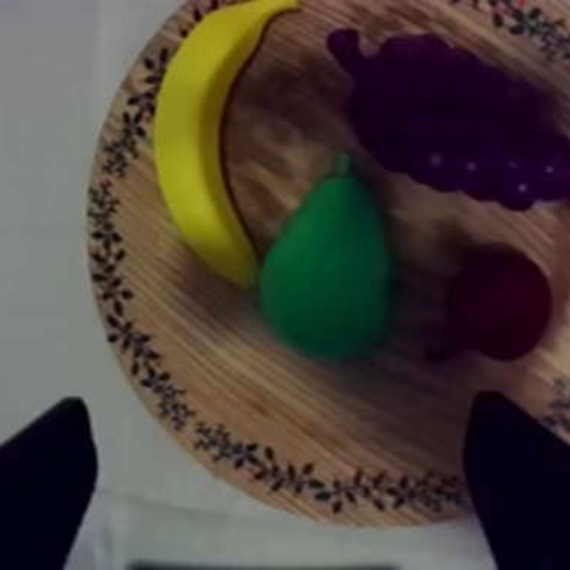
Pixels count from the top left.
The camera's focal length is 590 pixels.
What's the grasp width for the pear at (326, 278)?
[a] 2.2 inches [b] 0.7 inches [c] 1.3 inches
a
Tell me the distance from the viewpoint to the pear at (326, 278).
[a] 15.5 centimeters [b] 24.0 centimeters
b
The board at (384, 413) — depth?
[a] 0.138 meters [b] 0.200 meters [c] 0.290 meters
c
